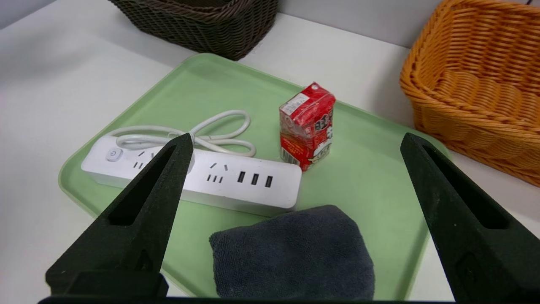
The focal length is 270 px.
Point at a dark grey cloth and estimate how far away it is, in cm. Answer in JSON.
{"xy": [295, 256], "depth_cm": 20.8}
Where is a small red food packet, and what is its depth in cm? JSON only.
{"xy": [306, 112], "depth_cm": 24.1}
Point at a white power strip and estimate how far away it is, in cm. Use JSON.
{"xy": [248, 185], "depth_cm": 26.7}
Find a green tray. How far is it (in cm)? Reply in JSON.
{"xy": [359, 180], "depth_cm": 29.5}
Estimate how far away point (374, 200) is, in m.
0.28
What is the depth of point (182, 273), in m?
0.25
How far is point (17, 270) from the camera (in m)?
0.27
